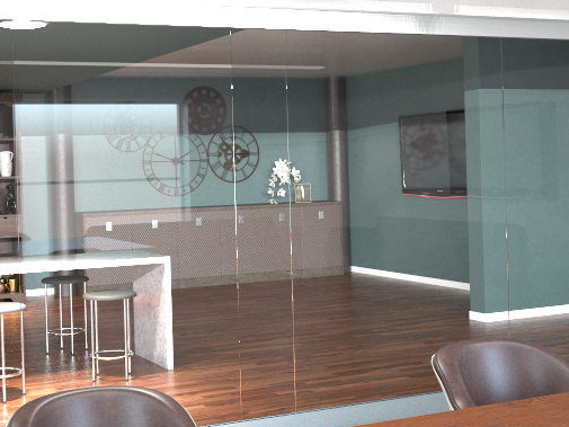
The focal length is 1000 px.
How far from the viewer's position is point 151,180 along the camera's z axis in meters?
4.34

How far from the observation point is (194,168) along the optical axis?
4.43 m

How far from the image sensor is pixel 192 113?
14.5 feet

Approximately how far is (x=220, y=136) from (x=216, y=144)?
39 mm

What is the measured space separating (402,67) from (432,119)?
1.02 ft

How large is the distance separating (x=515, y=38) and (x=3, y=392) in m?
3.11

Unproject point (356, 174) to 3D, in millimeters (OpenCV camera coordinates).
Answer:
(345, -191, 4828)

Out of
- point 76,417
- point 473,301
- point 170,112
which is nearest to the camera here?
point 76,417

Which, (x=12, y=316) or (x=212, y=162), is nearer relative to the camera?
(x=12, y=316)

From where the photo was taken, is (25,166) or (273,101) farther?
(273,101)

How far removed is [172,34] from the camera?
4.36 m

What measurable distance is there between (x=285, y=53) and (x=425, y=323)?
4.99 ft

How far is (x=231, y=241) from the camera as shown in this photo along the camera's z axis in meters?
4.53

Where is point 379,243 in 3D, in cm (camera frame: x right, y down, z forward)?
(46, 15, 490)

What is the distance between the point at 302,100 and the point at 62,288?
1416 millimetres

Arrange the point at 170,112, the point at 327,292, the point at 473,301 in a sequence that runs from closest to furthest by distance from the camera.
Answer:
the point at 170,112, the point at 327,292, the point at 473,301

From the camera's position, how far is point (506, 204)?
5258mm

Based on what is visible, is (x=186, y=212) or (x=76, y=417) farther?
(x=186, y=212)

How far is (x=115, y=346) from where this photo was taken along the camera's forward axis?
14.1 feet

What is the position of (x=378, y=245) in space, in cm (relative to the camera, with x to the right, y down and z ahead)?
(45, 15, 489)

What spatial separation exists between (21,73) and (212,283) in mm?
1246

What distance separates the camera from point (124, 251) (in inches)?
169

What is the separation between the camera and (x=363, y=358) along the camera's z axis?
4.88 m
